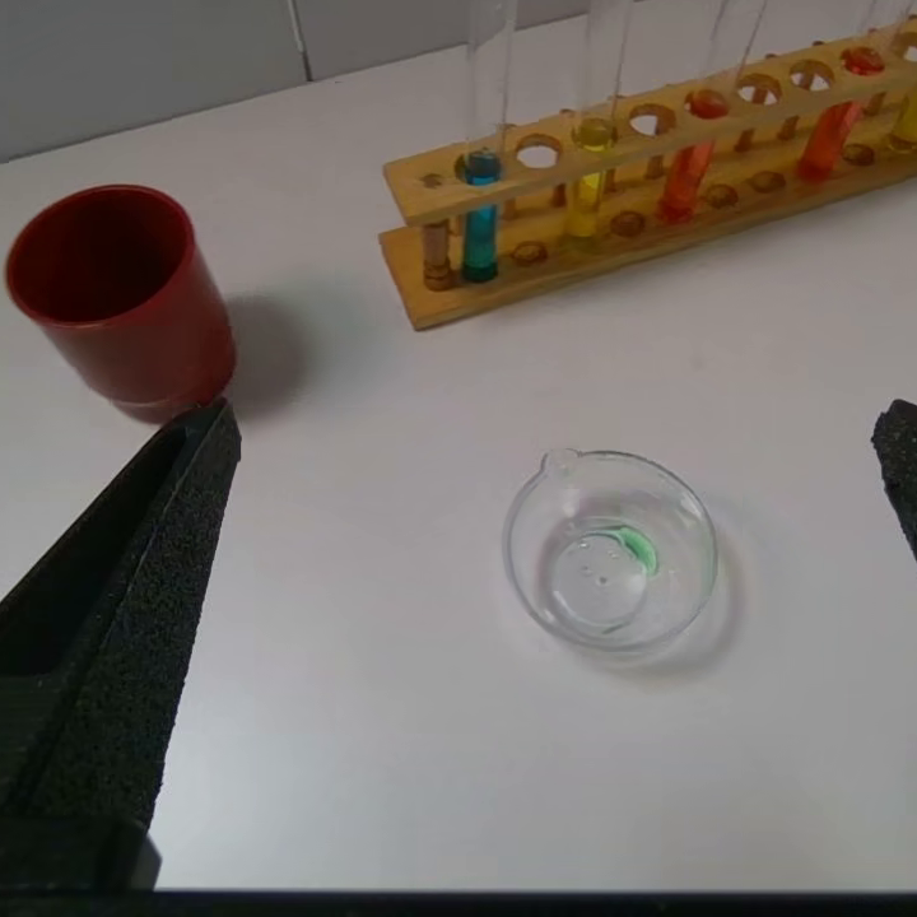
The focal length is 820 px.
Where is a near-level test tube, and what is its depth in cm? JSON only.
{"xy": [721, 46], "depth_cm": 37.1}
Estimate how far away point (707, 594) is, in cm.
36.4
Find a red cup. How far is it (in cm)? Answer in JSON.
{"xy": [110, 284], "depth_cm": 41.3}
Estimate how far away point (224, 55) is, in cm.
50.5
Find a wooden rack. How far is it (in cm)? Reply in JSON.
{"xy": [755, 192], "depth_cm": 46.8}
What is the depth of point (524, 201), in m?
0.468
